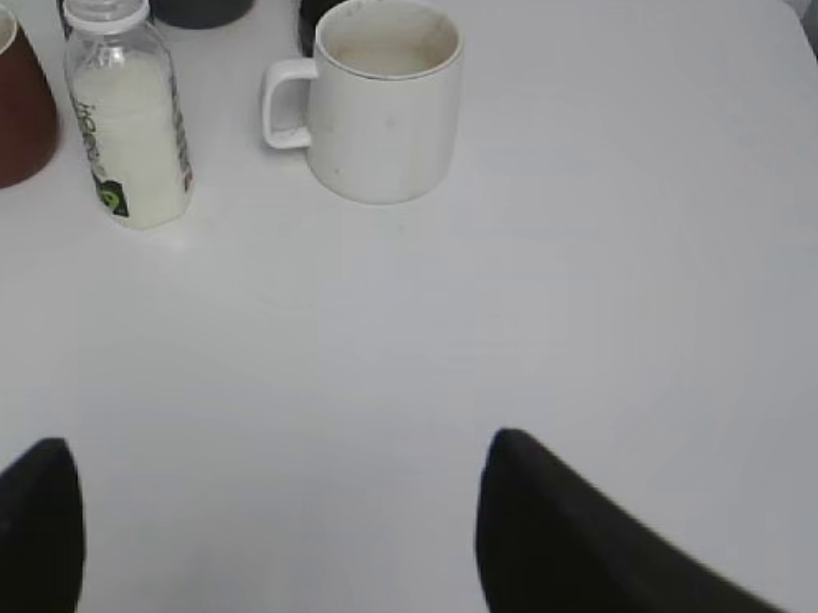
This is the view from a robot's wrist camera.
Would a 3 centimeters slot accommodate the milk @ <129, 116> widthwise? Answer yes or no. Answer: no
I'd like the distance from the camera to the bottle @ <118, 61>. Answer in a sentence. Answer: The scene depth at the bottle @ <118, 61> is 38.7 centimeters.
